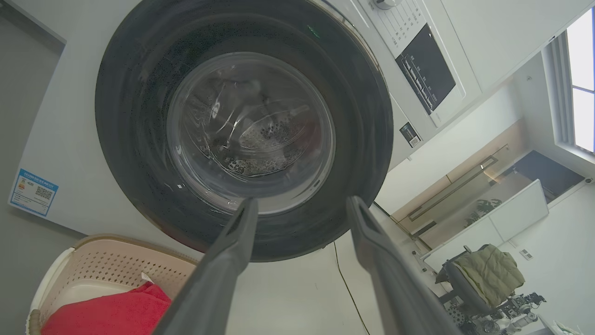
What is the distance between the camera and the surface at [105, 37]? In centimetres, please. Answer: 27 centimetres, roughly.
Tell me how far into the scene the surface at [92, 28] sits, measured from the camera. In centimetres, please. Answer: The camera is 27 centimetres from the surface at [92, 28].
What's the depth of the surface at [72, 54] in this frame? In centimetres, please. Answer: About 28 centimetres from the camera.
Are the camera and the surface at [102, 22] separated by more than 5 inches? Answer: yes
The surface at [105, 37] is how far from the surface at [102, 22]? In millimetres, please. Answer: They're about 17 millimetres apart.
